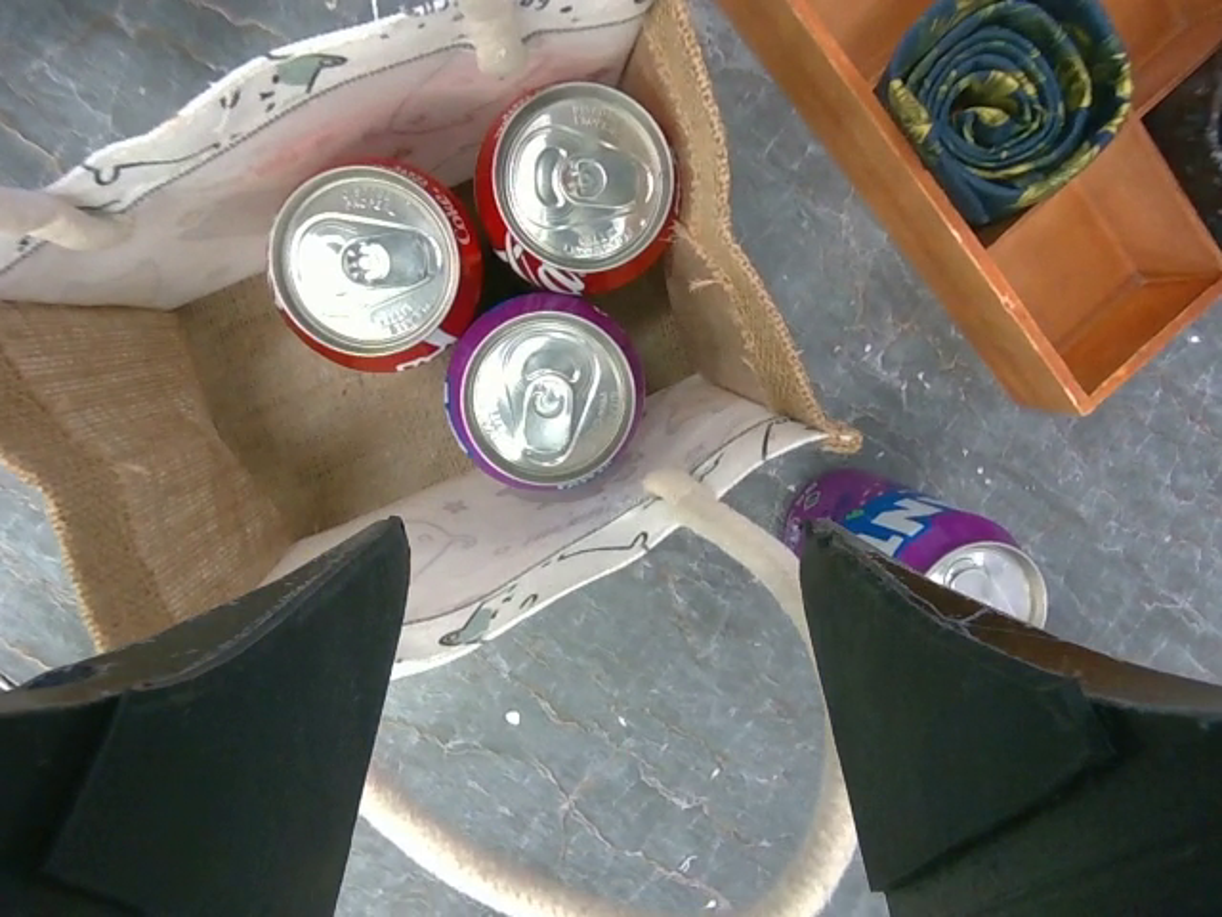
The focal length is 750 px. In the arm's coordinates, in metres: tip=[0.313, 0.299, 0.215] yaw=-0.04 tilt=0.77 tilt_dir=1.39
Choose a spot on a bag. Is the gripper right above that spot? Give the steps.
Bag: pixel (201, 457)
Spot straight below the gripper: (565, 480)
Error right in the picture ≈ -0.122 m
Error up in the picture ≈ 0.005 m
Picture right, in the arm's axes = (cos(yaw), sin(yaw)) = (cos(-0.04), sin(-0.04)) = (0.999, -0.040)
Picture up, in the arm's axes = (-sin(yaw), cos(yaw)) = (0.040, 0.999)
Move = error right * picture right + error up * picture up = -0.122 * (0.999, -0.040) + 0.005 * (0.040, 0.999) = (-0.122, 0.010) m
Goal = tip + move = (0.313, 0.299) + (-0.122, 0.010) = (0.191, 0.309) m
Length of the move = sqrt((-0.122)^2 + 0.010^2) = 0.122 m
Lined up (within 0.02 m)? 0.122 >= 0.02, so no
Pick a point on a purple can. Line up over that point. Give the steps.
Purple can: pixel (545, 383)
Spot straight below the gripper: (565, 480)
Error right in the picture ≈ -0.006 m
Error up in the picture ≈ 0.031 m
Picture right, in the arm's axes = (cos(yaw), sin(yaw)) = (cos(-0.04), sin(-0.04)) = (0.999, -0.040)
Picture up, in the arm's axes = (-sin(yaw), cos(yaw)) = (0.040, 0.999)
Move = error right * picture right + error up * picture up = -0.006 * (0.999, -0.040) + 0.031 * (0.040, 0.999) = (-0.005, 0.031) m
Goal = tip + move = (0.313, 0.299) + (-0.005, 0.031) = (0.308, 0.330) m
Length of the move = sqrt((-0.005)^2 + 0.031^2) = 0.031 m
Lined up to begin with (within 0.02 m)? 0.031 >= 0.02, so no
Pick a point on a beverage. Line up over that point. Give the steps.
Beverage: pixel (375, 266)
Spot straight below the gripper: (565, 480)
Error right in the picture ≈ -0.056 m
Error up in the picture ≈ 0.065 m
Picture right, in the arm's axes = (cos(yaw), sin(yaw)) = (cos(-0.04), sin(-0.04)) = (0.999, -0.040)
Picture up, in the arm's axes = (-sin(yaw), cos(yaw)) = (0.040, 0.999)
Move = error right * picture right + error up * picture up = -0.056 * (0.999, -0.040) + 0.065 * (0.040, 0.999) = (-0.053, 0.067) m
Goal = tip + move = (0.313, 0.299) + (-0.053, 0.067) = (0.260, 0.366) m
Length of the move = sqrt((-0.053)^2 + 0.067^2) = 0.085 m
Lined up to begin with (within 0.02 m)? 0.085 >= 0.02, so no
